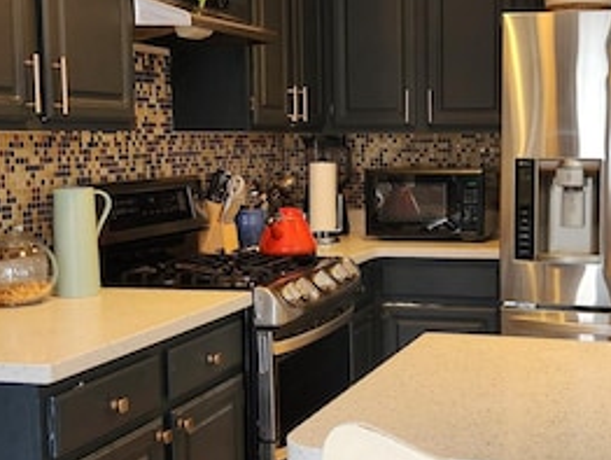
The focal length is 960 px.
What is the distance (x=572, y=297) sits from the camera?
3348 millimetres

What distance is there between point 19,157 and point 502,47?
1745mm

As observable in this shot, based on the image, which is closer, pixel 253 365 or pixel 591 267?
pixel 253 365

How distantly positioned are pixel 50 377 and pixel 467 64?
8.19 feet

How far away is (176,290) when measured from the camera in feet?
9.20

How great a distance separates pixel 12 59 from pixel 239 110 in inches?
48.7

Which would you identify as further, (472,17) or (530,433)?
(472,17)

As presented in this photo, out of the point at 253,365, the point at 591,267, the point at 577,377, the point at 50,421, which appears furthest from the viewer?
the point at 591,267

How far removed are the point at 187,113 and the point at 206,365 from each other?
1231mm

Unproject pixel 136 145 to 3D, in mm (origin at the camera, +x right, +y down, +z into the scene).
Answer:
(-548, -277, 3281)

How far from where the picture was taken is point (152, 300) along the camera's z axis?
2.63m

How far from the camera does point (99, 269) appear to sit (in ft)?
9.33

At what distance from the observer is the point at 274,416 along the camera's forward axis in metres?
2.78

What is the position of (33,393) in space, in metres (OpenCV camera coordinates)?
(-0.52, 0.32, 1.95)

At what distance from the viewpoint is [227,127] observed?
348 centimetres

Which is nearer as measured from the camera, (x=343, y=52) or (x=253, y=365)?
(x=253, y=365)

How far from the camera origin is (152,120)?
3.36 metres

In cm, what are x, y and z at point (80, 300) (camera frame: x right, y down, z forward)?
(-59, 19, 266)

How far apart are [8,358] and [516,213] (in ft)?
6.53

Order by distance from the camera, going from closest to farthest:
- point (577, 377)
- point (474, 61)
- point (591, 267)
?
1. point (577, 377)
2. point (591, 267)
3. point (474, 61)

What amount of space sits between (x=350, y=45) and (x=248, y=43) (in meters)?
0.78

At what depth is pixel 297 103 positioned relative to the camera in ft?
12.6

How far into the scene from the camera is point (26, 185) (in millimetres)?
2824
